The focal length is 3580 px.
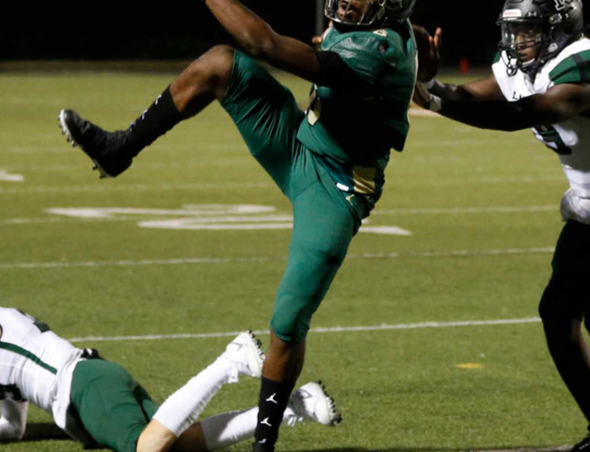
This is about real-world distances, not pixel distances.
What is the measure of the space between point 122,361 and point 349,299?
411 cm

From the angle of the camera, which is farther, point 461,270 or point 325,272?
point 461,270

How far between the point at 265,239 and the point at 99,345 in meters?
8.67

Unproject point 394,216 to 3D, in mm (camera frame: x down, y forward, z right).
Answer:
(-81, 30639, 851)

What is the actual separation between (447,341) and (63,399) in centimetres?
532

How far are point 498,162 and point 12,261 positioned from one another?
1856 centimetres

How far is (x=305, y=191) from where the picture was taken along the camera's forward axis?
1201cm

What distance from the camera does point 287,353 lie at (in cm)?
1207

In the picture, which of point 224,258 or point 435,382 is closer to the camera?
point 435,382

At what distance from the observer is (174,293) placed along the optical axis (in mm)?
21596

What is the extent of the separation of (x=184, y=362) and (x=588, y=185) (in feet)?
14.4

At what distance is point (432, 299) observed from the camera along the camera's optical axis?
21.2 meters

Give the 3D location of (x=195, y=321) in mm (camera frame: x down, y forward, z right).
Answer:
(522, 19614, -546)

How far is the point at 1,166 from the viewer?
40.5 metres

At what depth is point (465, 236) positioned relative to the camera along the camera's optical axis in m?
27.6

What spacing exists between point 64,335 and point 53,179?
18482 millimetres

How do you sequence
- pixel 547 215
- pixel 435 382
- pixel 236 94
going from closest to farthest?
pixel 236 94 < pixel 435 382 < pixel 547 215

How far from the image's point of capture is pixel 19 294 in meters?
21.5

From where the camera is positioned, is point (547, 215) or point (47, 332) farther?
point (547, 215)

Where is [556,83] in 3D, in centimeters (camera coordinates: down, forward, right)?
(-50, 1249, 91)

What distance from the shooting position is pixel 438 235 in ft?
91.4

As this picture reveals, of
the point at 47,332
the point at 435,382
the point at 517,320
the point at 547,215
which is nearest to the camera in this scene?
the point at 47,332

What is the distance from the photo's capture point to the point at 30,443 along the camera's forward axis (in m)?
13.9
